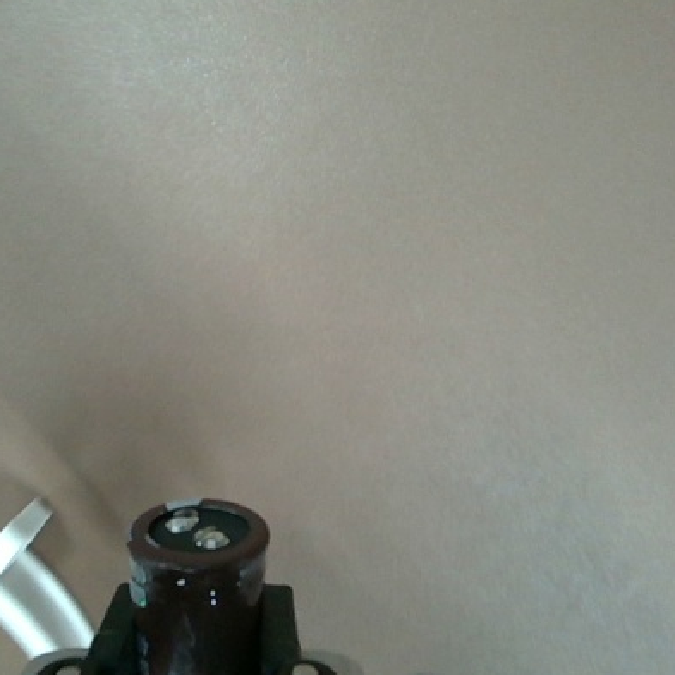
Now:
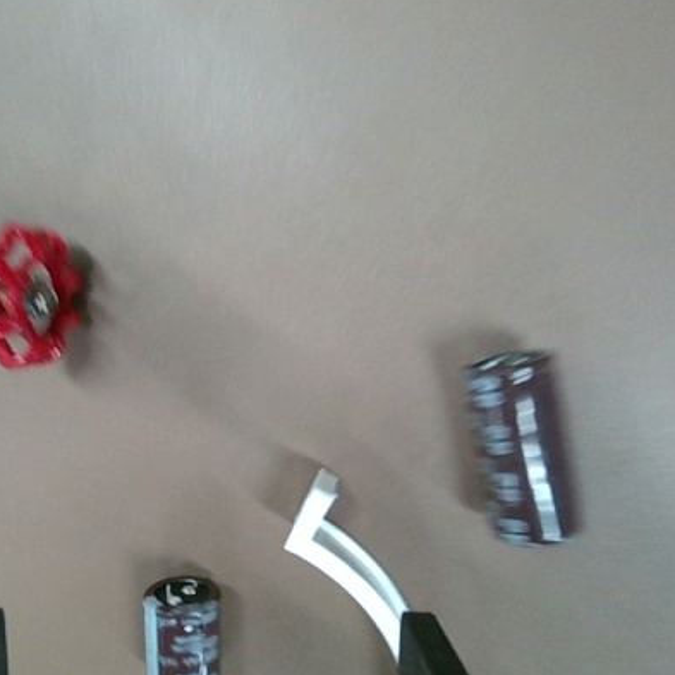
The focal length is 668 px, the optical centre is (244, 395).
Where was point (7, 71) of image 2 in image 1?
out of view
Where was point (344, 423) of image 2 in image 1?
[71, 451]
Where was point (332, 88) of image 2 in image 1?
[124, 65]
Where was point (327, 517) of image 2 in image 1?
[30, 551]
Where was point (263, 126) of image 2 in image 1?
[37, 87]
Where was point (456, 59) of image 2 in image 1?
[267, 72]
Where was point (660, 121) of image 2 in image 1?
[463, 203]
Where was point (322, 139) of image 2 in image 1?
[102, 122]
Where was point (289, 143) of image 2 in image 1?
[64, 116]
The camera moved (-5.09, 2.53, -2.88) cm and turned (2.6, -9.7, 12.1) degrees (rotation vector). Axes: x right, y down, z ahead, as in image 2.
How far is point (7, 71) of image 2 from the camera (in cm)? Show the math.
Match in image 1: out of view, so can't triangulate
Depth by eye ≈ 25.1 cm
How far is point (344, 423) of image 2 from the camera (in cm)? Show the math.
Match in image 1: (71, 451)
Lens distortion: small
Corrected for the turn = (71, 451) rotated by (-2.6, 9.7, -12.1) degrees = (204, 502)
Disparity in x = 204 − 344 = -140 px
Pixels from centre = 204 − 244 = -40 px
Depth = (focal length × move right − pixels from centre × move ahead) ÷ disparity = (668 × (-5.09) − (-40) × (-2.88)) ÷ (-140) = (-3400.12 − 115.2) ÷ (-140) = -3515.32 ÷ (-140) = 25.1 cm
